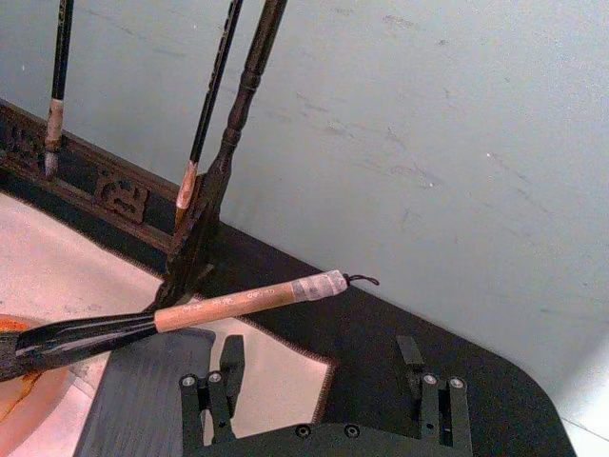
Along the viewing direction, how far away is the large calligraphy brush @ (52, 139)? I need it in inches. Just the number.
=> 11
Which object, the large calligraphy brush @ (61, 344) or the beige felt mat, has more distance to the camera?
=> beige felt mat
